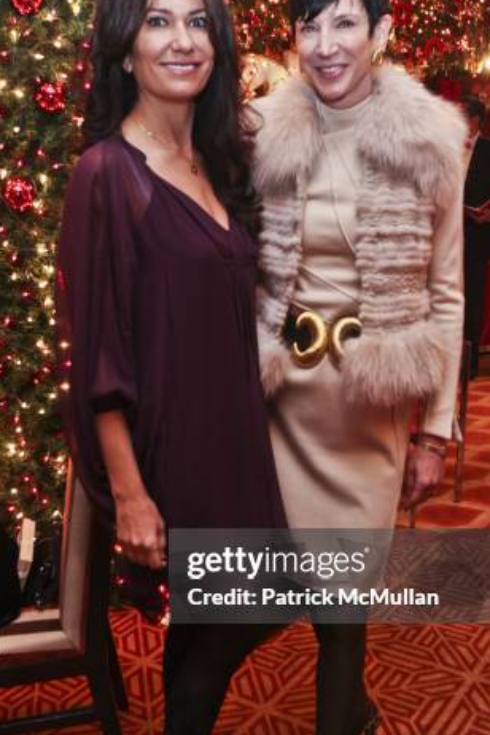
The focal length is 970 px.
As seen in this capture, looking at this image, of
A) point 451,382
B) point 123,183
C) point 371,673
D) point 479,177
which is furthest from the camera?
point 479,177

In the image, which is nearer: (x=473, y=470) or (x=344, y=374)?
(x=344, y=374)

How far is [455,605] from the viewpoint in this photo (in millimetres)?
3321

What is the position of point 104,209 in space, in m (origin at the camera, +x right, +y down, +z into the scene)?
(-0.24, -0.27, 1.65)

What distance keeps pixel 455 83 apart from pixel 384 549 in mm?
6665

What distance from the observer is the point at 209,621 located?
1.93 meters

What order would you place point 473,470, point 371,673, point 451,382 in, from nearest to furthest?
point 451,382 < point 371,673 < point 473,470

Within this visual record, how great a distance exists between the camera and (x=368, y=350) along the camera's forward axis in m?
1.84

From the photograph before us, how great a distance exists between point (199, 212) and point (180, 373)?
11.3 inches

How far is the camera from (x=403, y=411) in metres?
1.97

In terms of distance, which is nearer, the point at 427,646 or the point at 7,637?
the point at 7,637

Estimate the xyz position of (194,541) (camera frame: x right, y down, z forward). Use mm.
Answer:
(-95, 330, 1816)

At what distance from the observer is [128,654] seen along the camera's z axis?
3016 mm

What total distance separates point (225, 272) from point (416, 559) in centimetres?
231

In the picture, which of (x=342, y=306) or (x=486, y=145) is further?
(x=486, y=145)

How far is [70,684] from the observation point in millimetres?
2852

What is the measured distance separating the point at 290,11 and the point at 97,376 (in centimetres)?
81

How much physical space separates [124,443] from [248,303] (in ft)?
1.15

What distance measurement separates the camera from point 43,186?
3.07m

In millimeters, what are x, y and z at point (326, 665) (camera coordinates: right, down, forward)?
(171, 623, 1992)

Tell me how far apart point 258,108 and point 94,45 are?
38 centimetres

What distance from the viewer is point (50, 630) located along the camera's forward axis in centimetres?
219

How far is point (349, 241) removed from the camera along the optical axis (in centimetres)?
185
